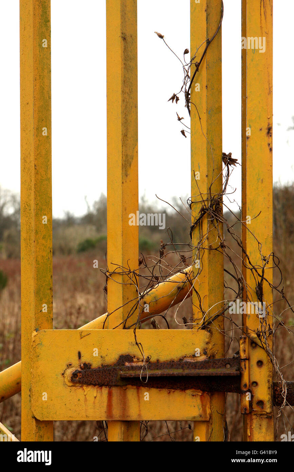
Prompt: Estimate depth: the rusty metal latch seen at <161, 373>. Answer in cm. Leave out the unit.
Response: 82.0

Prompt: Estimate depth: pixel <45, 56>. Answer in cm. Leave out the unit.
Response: 86.7

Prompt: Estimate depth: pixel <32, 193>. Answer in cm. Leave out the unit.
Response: 85.9

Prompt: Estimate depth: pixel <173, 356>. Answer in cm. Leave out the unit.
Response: 83.5

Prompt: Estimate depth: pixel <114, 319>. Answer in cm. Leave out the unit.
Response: 85.4

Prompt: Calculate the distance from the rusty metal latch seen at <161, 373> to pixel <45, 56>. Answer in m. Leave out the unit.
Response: 0.579

